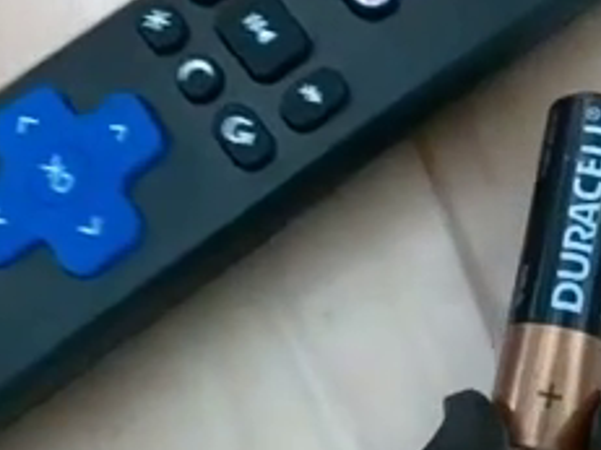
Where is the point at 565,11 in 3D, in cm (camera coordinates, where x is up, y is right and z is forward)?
(2.7, 3.3, 10.3)

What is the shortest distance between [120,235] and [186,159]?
0.039 feet

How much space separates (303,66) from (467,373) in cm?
4.4

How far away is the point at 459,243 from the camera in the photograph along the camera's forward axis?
0.11 m

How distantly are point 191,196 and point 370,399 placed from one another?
34 mm

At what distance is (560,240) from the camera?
0.330 ft

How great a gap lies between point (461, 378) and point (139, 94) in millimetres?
54

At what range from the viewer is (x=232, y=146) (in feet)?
0.34

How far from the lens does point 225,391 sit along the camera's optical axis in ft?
0.37

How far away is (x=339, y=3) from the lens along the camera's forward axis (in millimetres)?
108

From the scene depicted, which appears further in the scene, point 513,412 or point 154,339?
point 154,339

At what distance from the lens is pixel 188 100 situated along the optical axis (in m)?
0.11

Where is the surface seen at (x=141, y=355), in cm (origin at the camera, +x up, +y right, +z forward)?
(-1.8, -2.1, 11.8)

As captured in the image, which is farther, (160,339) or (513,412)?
(160,339)

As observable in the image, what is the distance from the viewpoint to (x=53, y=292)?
0.353ft

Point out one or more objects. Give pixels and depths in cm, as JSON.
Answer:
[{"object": "black remote", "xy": [219, 94], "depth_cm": 10.8}, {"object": "black-and-copper battery", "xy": [571, 235], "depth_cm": 10.1}]

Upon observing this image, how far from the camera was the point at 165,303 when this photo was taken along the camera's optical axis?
0.357 ft
